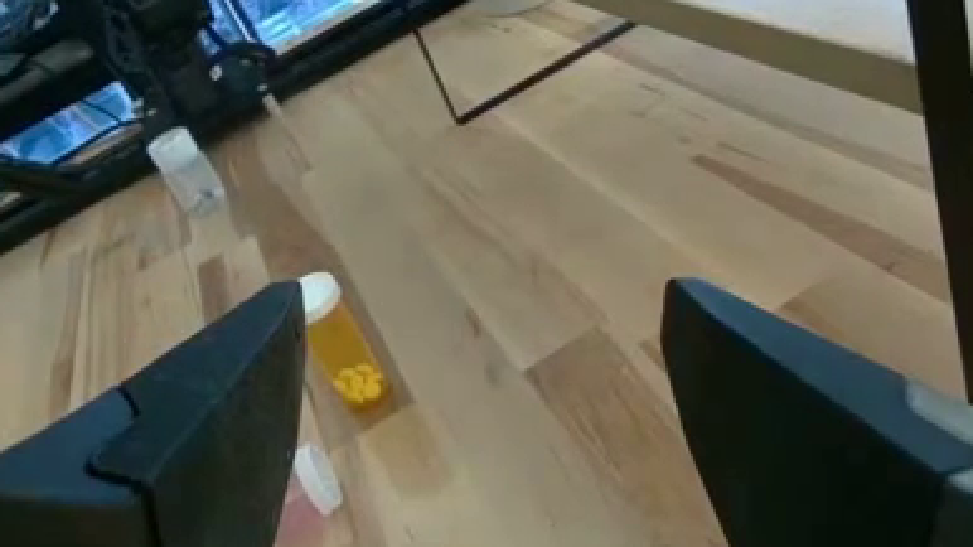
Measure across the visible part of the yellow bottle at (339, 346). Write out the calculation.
Actual size ≈ 6.5 cm
Edge pixels: (303, 277), (369, 404)
Apparent size = √((369 - 303)² + (404 - 277)²) = 143 px
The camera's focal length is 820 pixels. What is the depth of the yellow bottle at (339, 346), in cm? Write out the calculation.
Distance = focal length × actual size / apparent size = 820 × 6.5 / 143 = 37.3 cm
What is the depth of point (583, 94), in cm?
52.3
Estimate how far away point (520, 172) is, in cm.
47.5
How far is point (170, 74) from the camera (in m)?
0.72
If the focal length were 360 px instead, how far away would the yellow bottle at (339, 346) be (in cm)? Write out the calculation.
Distance = focal length × actual size / apparent size = 360 × 6.5 / 143 = 16.4 cm
